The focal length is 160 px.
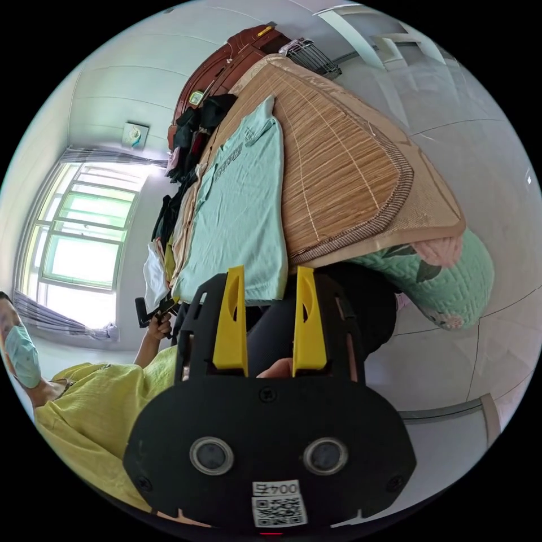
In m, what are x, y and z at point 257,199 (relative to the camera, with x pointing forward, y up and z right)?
(0.271, 0.140, -0.027)

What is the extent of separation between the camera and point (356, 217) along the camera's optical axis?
13.5 cm

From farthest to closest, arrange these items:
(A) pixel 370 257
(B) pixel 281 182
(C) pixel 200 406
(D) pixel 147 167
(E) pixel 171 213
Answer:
(D) pixel 147 167, (E) pixel 171 213, (B) pixel 281 182, (A) pixel 370 257, (C) pixel 200 406

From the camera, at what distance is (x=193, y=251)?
58.2 cm

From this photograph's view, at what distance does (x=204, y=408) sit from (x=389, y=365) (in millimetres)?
792

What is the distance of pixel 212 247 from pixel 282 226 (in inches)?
10.39

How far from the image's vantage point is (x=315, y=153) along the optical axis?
189mm

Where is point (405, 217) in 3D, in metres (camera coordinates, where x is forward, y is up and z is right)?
(0.109, 0.054, 0.123)

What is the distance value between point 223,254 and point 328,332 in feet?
0.968

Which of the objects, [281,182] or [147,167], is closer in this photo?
[281,182]

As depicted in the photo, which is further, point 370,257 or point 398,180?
point 370,257

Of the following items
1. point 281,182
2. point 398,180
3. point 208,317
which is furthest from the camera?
point 281,182

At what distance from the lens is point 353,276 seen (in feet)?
0.554

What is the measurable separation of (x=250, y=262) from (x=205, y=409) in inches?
8.43

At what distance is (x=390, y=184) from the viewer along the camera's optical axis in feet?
0.347

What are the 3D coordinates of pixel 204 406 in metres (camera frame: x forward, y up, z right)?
(0.039, -0.045, -0.023)

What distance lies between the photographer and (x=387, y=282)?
0.648ft

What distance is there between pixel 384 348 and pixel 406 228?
0.676 metres

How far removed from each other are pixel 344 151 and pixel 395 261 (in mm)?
143

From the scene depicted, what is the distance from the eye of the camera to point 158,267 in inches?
36.25

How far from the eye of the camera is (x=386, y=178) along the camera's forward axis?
10.8 cm

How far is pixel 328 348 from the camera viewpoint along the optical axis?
2.55 inches

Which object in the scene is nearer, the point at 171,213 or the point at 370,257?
the point at 370,257
